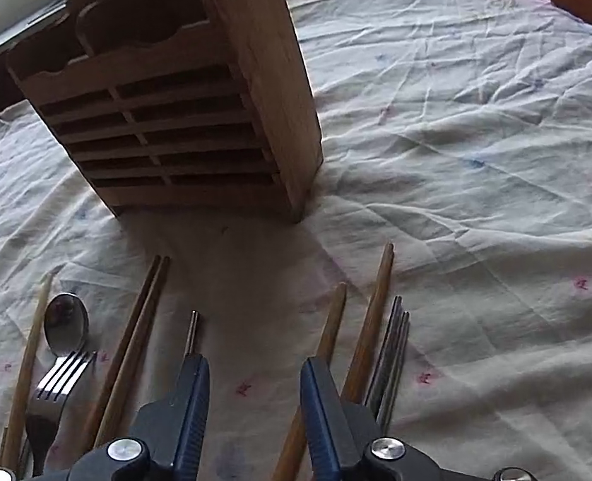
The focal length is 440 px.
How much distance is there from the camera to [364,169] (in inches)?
9.68

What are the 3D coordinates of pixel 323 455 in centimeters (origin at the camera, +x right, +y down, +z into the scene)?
(0.7, 4.5, 8.3)

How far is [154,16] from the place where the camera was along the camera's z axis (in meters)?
0.197

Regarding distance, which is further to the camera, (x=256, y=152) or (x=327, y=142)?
(x=327, y=142)

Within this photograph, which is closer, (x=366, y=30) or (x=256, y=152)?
(x=256, y=152)

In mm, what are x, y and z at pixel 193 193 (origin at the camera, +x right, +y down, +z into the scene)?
(-58, -27, 244)

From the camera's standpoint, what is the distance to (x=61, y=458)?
16.8 cm

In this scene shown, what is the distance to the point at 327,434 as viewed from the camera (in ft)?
0.284

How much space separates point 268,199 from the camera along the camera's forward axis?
23.0cm

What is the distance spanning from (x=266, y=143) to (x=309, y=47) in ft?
0.739

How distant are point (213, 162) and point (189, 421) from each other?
15.2 centimetres

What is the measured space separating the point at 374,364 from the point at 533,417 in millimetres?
69

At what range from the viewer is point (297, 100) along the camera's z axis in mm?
220

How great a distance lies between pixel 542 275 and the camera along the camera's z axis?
17.1cm

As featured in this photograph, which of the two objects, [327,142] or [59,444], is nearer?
[59,444]

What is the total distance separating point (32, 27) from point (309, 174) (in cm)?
128.2

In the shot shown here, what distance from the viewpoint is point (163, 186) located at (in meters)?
0.246

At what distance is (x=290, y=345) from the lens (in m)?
0.185

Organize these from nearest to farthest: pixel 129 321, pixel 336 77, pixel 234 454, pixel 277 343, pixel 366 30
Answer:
pixel 234 454 → pixel 277 343 → pixel 129 321 → pixel 336 77 → pixel 366 30

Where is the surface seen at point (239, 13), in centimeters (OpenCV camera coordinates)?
(-2.1, -9.4, 16.1)

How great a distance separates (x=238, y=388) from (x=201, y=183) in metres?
0.115

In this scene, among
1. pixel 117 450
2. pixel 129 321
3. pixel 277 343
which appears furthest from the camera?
pixel 129 321

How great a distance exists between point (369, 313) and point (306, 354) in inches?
1.27
